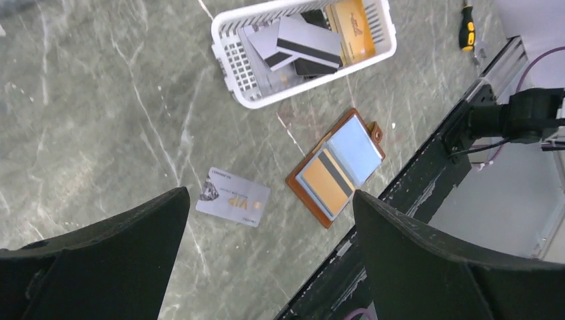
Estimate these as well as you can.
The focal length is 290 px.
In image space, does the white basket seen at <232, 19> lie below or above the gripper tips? Above.
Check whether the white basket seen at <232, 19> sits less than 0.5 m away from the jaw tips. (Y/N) Y.
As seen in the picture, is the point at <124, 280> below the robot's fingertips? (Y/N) Y.
